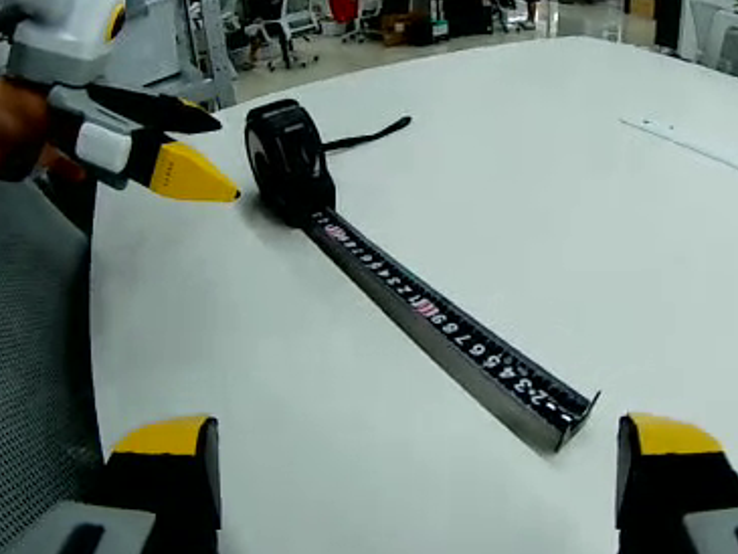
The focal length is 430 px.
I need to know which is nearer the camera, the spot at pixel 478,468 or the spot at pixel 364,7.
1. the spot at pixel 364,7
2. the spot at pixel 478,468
2. the spot at pixel 478,468
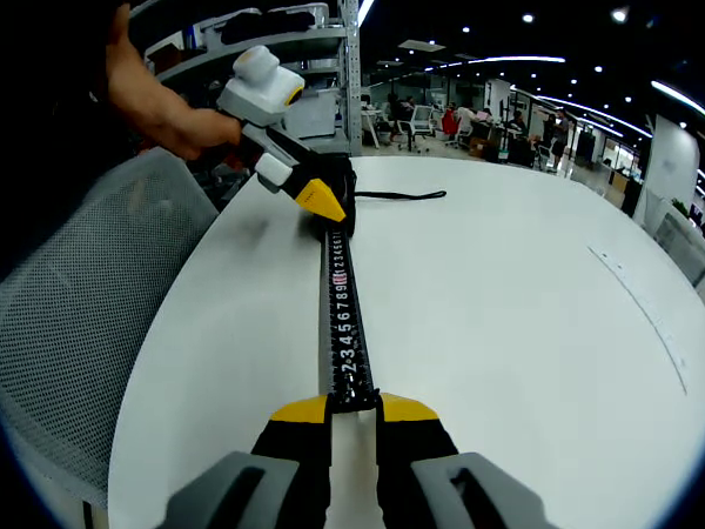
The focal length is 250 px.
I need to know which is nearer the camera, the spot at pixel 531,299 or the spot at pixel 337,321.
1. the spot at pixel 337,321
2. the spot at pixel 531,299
1. the spot at pixel 337,321
